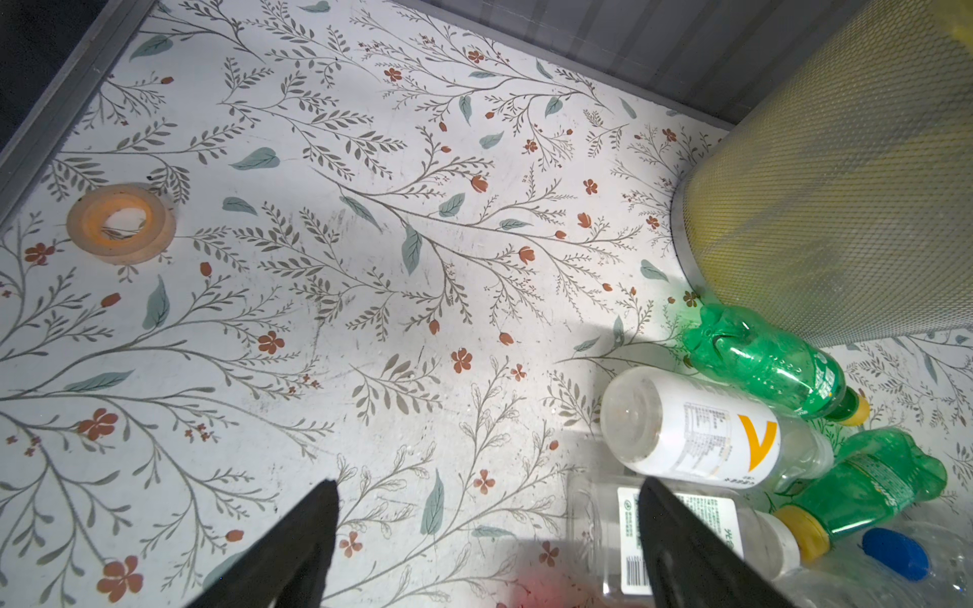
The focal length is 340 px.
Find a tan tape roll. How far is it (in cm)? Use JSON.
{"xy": [109, 199], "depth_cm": 21.5}
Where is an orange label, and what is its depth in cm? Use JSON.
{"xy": [758, 446], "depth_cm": 22.8}
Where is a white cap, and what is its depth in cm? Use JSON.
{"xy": [788, 543], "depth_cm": 23.5}
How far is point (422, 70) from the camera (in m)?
0.329
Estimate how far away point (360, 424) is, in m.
0.224
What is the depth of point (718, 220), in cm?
30.8
